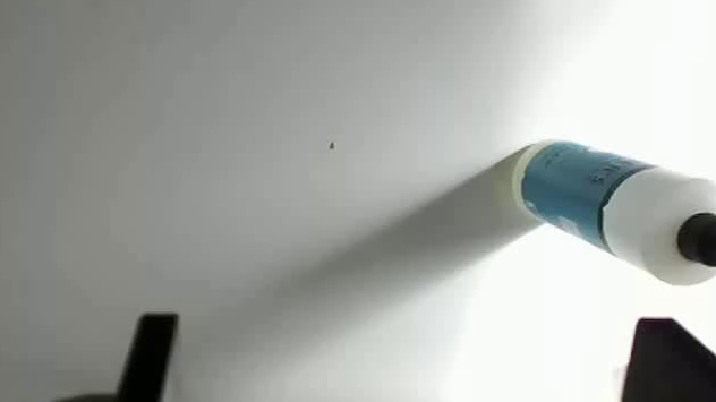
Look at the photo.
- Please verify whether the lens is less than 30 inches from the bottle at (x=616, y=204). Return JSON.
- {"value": true}
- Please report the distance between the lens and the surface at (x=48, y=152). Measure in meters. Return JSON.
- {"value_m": 0.551}
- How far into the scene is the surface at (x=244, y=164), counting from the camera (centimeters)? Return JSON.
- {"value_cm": 58.6}
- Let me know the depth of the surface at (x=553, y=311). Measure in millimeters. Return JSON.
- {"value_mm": 674}
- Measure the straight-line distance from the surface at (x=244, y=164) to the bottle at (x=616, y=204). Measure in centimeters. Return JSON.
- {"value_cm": 24.3}
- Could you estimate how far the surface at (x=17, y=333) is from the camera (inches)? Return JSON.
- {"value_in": 22.5}
